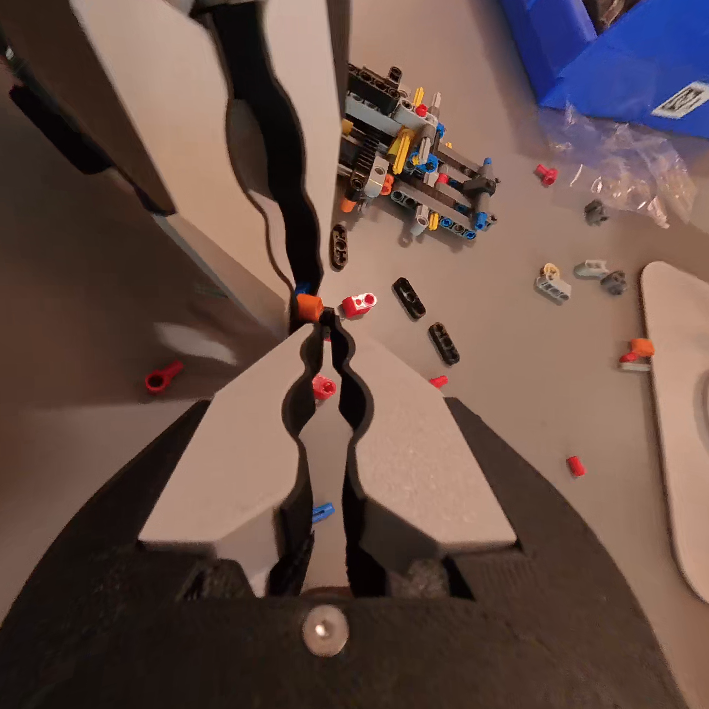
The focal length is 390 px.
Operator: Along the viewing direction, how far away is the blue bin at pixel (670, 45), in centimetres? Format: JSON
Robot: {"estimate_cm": 27.7}
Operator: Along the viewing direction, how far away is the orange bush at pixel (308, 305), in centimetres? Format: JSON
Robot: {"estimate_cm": 13.9}
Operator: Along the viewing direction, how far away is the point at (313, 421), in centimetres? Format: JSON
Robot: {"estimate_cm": 16.9}
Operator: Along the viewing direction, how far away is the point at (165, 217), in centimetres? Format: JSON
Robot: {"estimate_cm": 9.6}
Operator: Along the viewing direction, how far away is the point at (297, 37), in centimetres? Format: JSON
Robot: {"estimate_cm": 10.4}
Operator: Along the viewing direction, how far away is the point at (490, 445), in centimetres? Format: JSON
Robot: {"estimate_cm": 8.4}
